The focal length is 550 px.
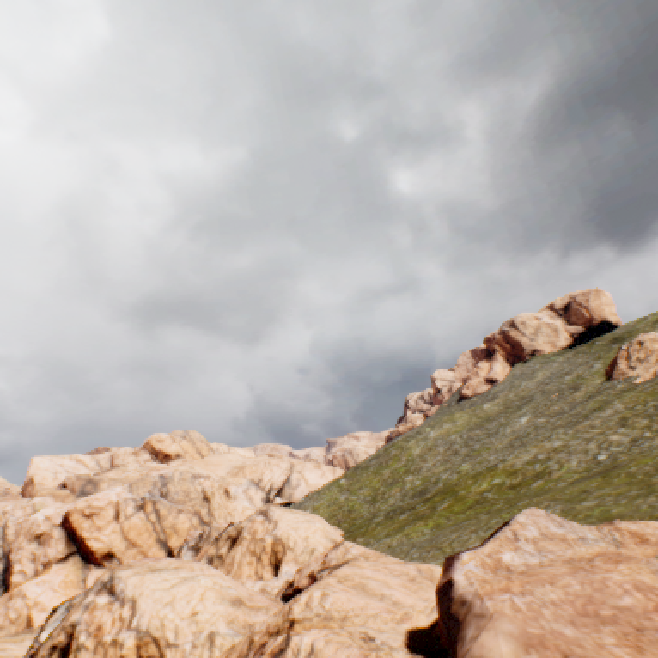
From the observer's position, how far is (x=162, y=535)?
71377 millimetres

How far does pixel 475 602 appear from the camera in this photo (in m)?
12.1

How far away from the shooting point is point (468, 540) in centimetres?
3141

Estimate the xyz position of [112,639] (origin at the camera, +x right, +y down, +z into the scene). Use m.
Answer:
(-8.22, 11.84, 20.23)

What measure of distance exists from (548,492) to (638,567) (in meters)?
26.9

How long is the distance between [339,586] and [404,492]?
187ft

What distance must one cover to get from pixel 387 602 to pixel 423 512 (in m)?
34.7

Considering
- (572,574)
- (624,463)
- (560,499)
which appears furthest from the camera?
(624,463)

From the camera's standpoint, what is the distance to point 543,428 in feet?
230

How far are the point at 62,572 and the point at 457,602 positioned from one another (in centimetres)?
6942

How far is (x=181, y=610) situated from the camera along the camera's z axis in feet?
68.8

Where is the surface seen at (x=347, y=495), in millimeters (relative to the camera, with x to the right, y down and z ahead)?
(2541, 24286, 78650)

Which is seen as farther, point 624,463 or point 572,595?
point 624,463

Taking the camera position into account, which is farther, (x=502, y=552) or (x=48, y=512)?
(x=48, y=512)

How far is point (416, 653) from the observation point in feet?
44.8

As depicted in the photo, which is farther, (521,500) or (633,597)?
(521,500)

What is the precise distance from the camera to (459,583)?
1355cm

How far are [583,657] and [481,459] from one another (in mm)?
63292

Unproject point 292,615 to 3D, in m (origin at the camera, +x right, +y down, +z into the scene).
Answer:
(-1.13, 8.80, 16.50)

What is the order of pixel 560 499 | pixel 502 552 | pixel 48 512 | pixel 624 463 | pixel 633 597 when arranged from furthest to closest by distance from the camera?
pixel 48 512
pixel 624 463
pixel 560 499
pixel 502 552
pixel 633 597

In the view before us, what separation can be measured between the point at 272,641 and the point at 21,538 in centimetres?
7073

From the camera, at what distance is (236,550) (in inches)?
1426

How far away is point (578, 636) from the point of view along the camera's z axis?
33.1 ft
